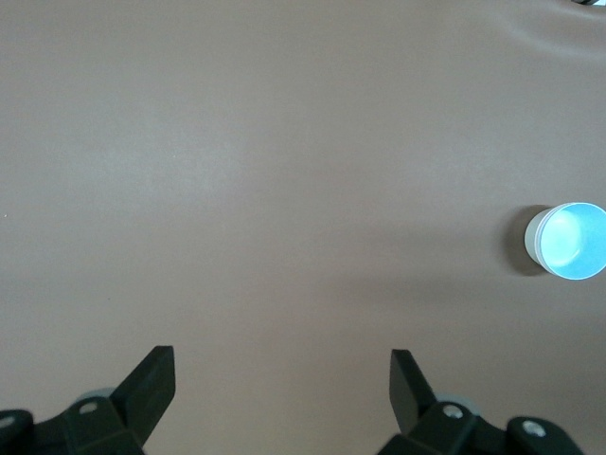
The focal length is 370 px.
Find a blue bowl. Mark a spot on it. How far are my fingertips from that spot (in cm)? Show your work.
Where the fingertips would meet: pixel (282, 370), depth ≈ 16.4 cm
Blue bowl: pixel (574, 242), depth ≈ 60.1 cm
Forward = object depth - fingertip depth = 60.1 - 16.4 = 43.7 cm
Right of the fingertips ≈ 45.4 cm
Down from the fingertips ≈ -4.5 cm
Distance = √(forward² + right² + down²) = √(43.7² + 45.4² + (-4.5)²) = 63.2 cm
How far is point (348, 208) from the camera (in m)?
0.60
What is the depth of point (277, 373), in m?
0.62
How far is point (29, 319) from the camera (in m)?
0.60
